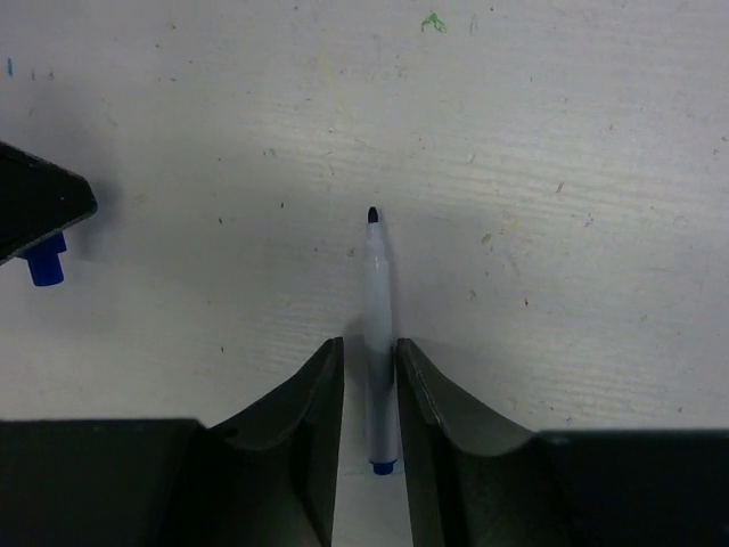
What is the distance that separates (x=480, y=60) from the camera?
0.450 feet

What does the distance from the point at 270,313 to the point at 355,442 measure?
0.05 meters

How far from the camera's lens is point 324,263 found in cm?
15.3

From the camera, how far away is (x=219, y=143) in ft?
0.51

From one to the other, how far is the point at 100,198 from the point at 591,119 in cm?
17.2

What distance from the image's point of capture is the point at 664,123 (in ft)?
0.43

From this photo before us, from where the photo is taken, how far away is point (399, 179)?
14.6 cm

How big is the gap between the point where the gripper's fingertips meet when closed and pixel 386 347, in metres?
0.007

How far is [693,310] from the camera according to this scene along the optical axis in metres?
0.13

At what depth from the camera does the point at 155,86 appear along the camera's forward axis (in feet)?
0.52

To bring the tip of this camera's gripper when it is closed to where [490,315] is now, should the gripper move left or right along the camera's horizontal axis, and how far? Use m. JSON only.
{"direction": "right", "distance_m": 0.039}

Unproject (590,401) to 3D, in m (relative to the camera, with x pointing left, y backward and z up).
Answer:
(-0.069, -0.142, -0.039)

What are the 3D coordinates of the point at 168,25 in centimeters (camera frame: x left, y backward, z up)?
(7.2, -15.4, 8.9)

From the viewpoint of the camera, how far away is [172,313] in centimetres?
16.6

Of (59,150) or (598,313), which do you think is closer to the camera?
(598,313)

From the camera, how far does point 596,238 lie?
0.448ft

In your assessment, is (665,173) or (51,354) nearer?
(665,173)

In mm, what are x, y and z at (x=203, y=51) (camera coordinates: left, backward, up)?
(59, -153, 79)

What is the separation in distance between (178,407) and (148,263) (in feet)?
0.18

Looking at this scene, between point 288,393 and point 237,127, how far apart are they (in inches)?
3.90

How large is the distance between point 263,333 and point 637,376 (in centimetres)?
12.4

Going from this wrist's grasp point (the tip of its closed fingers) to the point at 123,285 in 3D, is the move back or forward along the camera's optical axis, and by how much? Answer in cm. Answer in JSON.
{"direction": "forward", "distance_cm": 1.9}

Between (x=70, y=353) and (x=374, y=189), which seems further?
(x=70, y=353)

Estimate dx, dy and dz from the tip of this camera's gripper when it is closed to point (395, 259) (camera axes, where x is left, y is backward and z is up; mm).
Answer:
(-9, 1, 25)

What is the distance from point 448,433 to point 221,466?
0.145 feet
